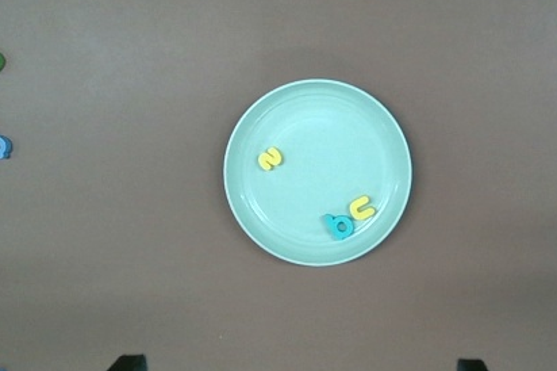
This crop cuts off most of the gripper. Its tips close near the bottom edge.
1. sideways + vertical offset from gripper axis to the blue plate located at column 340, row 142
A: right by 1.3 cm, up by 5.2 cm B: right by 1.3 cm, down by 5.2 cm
A
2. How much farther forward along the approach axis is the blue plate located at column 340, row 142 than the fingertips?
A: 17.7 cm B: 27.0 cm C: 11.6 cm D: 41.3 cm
D
